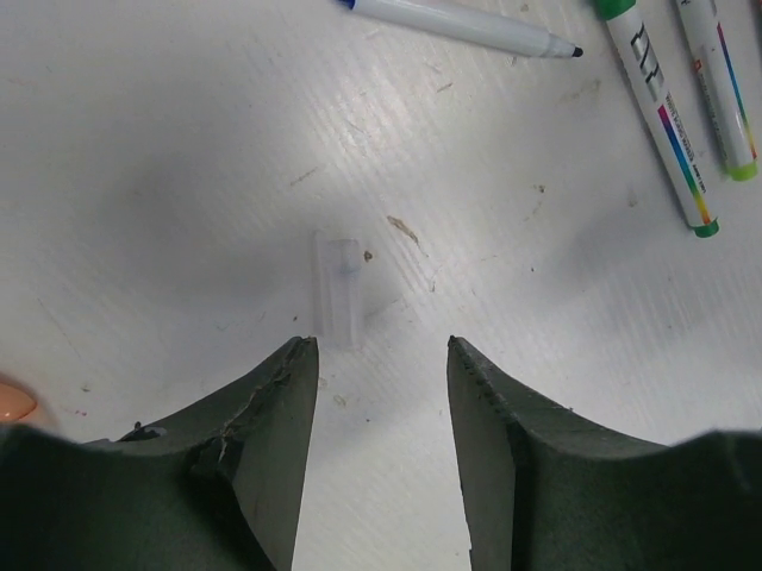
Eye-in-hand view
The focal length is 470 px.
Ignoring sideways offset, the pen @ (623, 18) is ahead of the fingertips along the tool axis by nine centimetres.
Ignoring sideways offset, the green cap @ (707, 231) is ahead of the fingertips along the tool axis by six centimetres.
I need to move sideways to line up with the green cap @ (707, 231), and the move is fourteen centimetres to the right.
